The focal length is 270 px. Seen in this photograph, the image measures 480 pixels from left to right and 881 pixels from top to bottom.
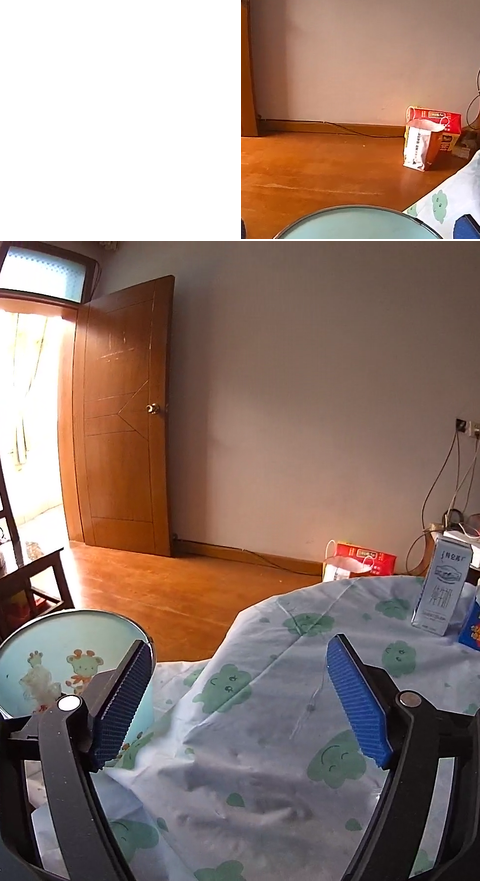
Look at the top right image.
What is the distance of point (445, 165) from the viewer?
1585 millimetres

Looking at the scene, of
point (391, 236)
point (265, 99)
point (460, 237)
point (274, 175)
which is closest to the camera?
point (460, 237)

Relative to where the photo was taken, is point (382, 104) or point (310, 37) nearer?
point (310, 37)

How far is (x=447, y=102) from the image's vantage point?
1827 millimetres

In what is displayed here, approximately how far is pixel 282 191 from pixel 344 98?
79.8 centimetres

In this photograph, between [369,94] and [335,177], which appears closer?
[335,177]

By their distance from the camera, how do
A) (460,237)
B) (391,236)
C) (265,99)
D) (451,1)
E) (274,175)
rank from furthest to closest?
(265,99) → (451,1) → (274,175) → (391,236) → (460,237)

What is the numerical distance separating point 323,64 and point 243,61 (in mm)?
534

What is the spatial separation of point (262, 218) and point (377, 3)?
1404 millimetres

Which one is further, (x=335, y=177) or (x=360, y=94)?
(x=360, y=94)

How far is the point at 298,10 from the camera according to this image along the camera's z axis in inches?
63.39

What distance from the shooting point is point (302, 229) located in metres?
0.32

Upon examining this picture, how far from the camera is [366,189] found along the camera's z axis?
4.448 feet

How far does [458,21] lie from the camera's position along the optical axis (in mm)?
1612

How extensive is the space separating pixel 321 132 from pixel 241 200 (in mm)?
839

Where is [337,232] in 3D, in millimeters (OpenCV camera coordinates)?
(-32, 158, 353)

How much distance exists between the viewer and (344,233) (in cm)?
35.7

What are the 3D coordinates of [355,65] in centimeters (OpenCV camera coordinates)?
(-2.7, -35.7, 175.2)

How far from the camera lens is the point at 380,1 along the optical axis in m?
1.59

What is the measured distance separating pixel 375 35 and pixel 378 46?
71mm

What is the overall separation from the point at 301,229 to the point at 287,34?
1580 millimetres

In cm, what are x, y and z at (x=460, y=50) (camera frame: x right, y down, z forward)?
(67.4, -47.3, 168.0)

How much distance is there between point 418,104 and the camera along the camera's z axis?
6.050ft
